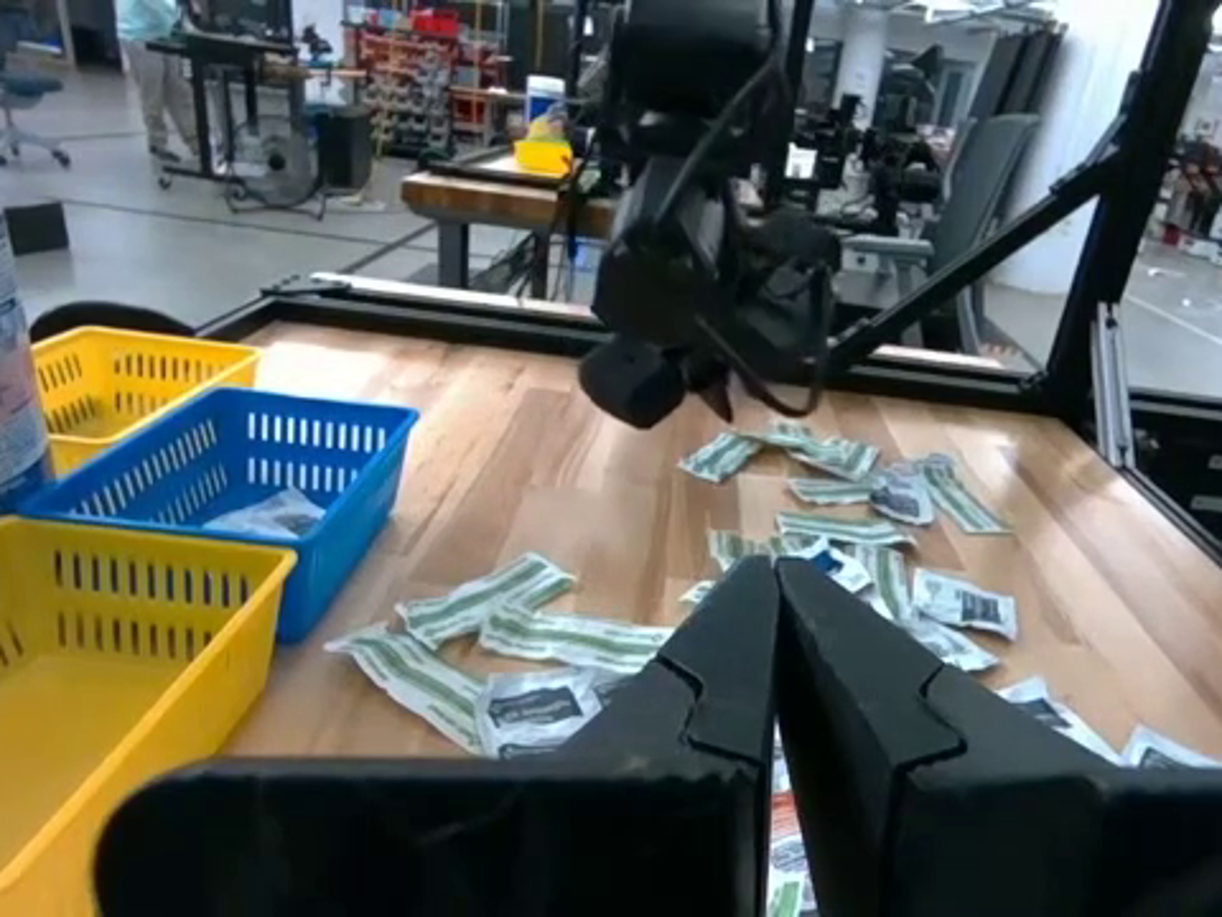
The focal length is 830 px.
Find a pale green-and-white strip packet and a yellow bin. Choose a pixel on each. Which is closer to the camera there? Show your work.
Pale green-and-white strip packet: pixel (530, 582), depth ≈ 41.6 cm
Yellow bin: pixel (77, 635), depth ≈ 32.0 cm
Comparison: 32.0 < 41.6
Answer: yellow bin
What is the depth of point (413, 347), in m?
0.72
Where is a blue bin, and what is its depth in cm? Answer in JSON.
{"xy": [248, 444], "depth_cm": 45.1}
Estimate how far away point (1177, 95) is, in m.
0.66
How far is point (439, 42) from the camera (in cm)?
427.9
